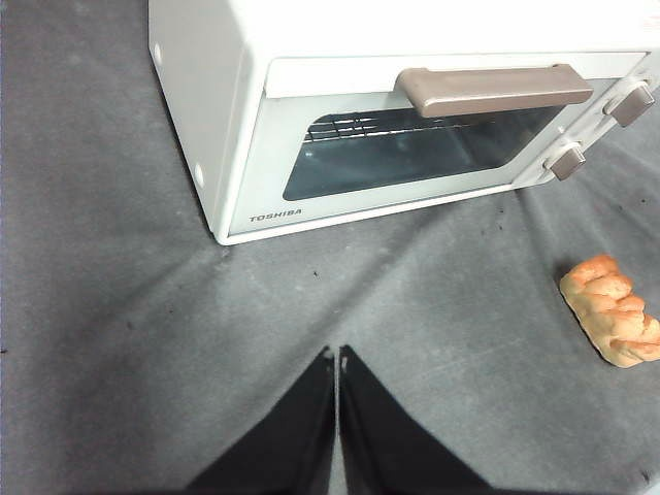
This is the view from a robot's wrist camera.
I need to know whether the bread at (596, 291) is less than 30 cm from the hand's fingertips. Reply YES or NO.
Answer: NO
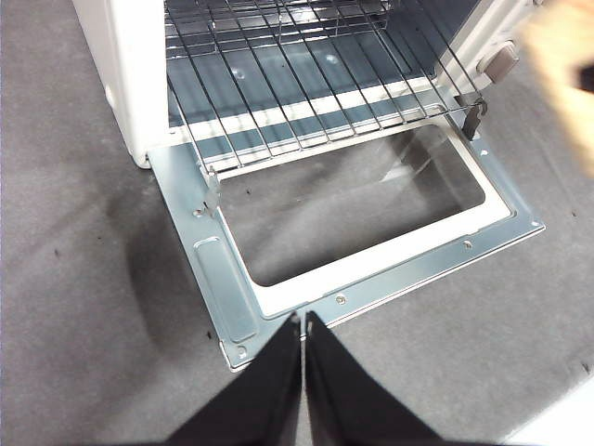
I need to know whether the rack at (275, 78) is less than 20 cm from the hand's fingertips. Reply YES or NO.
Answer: NO
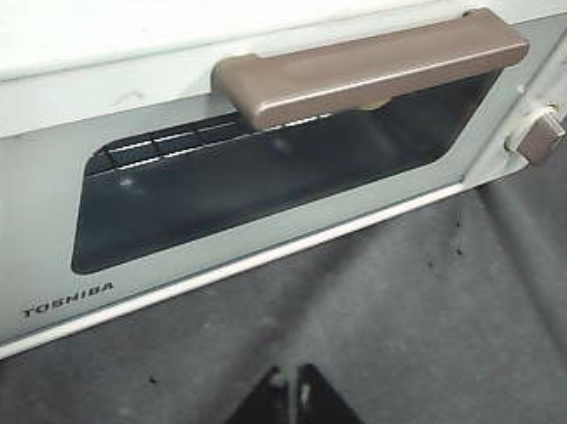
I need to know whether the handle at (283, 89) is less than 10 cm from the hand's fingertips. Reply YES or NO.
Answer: NO
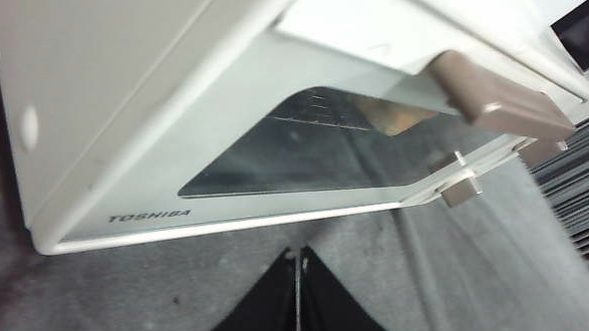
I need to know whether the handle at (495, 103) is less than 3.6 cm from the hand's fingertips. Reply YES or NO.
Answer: NO
